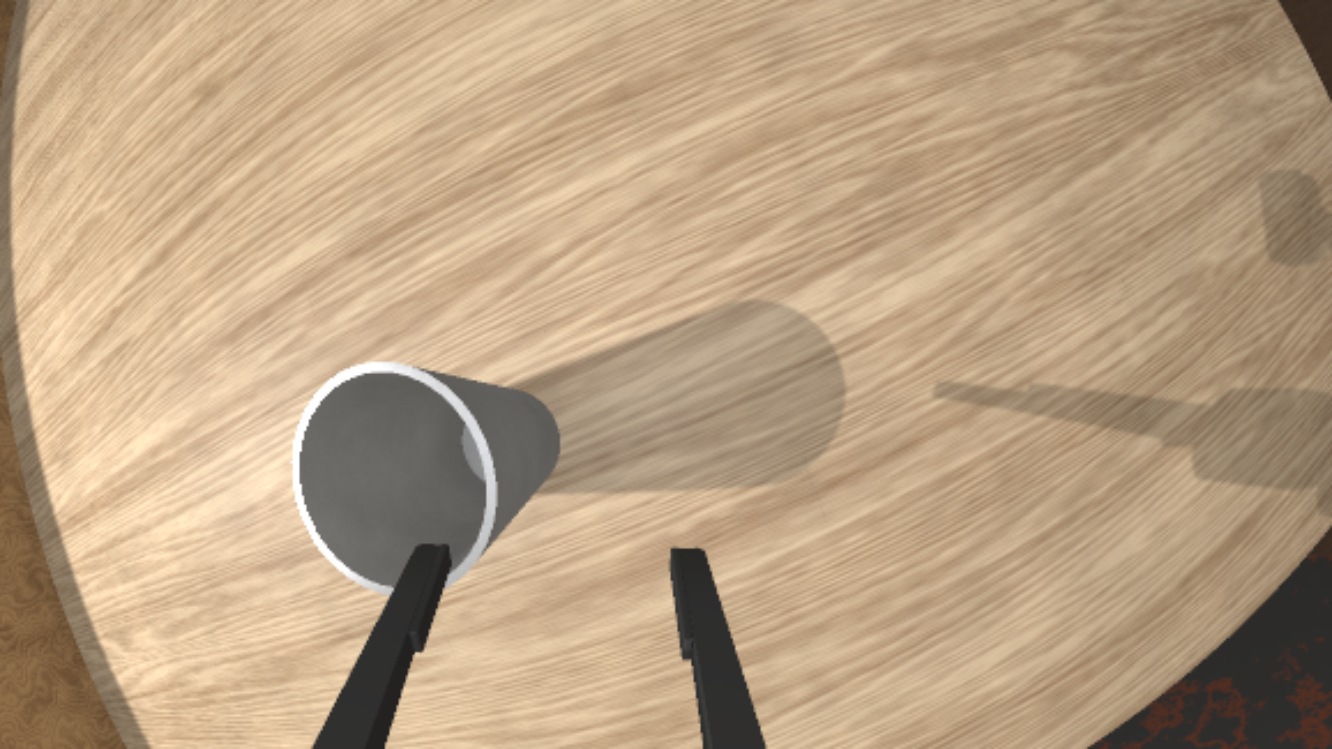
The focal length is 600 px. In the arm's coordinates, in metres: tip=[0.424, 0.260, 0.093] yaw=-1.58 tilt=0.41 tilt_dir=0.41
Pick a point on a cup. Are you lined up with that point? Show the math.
Cup: pixel (415, 466)
Going straight down, the gripper lands at: (639, 460)
Offset right in the image ~ -0.088 m
Offset up in the image ~ 0.000 m
Image right, in the arm's axes = (cos(yaw), sin(yaw)) = (cos(-1.58), sin(-1.58)) = (-0.009, -1.000)
Image up, in the arm's axes = (-sin(yaw), cos(yaw)) = (1.000, -0.009)
Move = offset right * image right + offset up * image up = -0.088 * (-0.009, -1.000) + 0.000 * (1.000, -0.009) = (0.001, 0.088) m
Target = tip + move = (0.424, 0.260) + (0.001, 0.088) = (0.425, 0.348) m
Distance to move = sqrt(0.001**2 + 0.088**2) = 0.088 m
Lined up (within 0.02 m)? 0.088 >= 0.02, so no
